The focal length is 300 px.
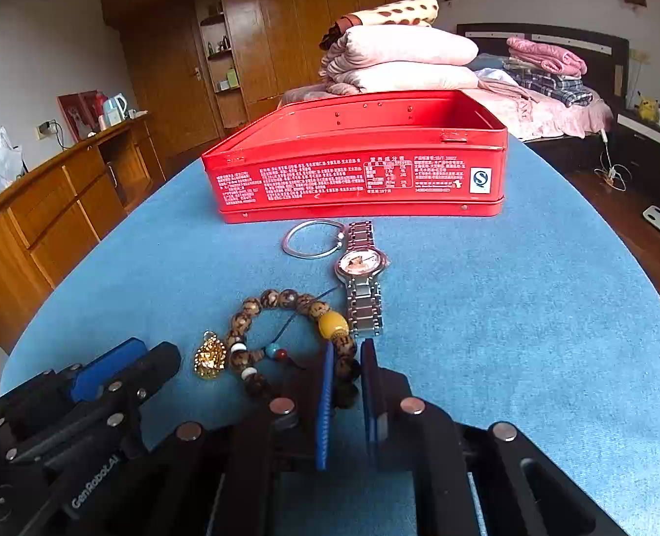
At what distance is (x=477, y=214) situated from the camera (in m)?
0.207

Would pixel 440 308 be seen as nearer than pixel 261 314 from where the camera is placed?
Yes

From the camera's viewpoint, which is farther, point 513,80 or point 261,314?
point 513,80

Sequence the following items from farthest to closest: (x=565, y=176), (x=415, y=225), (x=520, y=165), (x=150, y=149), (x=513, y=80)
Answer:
1. (x=150, y=149)
2. (x=565, y=176)
3. (x=513, y=80)
4. (x=520, y=165)
5. (x=415, y=225)

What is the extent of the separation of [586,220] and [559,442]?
0.197 m

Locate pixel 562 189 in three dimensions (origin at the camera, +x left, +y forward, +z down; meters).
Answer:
(-0.230, 0.227, -0.081)

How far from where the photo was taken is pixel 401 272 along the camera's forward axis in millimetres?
176

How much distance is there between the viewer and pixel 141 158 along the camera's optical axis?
164.3cm

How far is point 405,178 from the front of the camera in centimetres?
20.5

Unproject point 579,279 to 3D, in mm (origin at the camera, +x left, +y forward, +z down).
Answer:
(-155, 140, 6)

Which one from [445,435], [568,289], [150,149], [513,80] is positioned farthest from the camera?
[150,149]

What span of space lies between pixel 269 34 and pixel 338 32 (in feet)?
7.936

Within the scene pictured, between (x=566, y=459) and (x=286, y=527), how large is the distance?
0.112 meters

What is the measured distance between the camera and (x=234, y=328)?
15.6 cm

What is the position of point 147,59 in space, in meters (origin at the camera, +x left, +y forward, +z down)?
(2.338, 2.589, -2.635)

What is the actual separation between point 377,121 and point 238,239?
273 millimetres

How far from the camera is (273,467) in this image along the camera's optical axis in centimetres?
5.6

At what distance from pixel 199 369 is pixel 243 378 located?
0.028 meters

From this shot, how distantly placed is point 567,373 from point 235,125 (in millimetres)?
3854

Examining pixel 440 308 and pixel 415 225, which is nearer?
pixel 440 308

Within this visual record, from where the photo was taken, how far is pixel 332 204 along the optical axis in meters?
0.231

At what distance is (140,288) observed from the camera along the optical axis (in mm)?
220

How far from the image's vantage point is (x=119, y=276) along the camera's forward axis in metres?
0.245
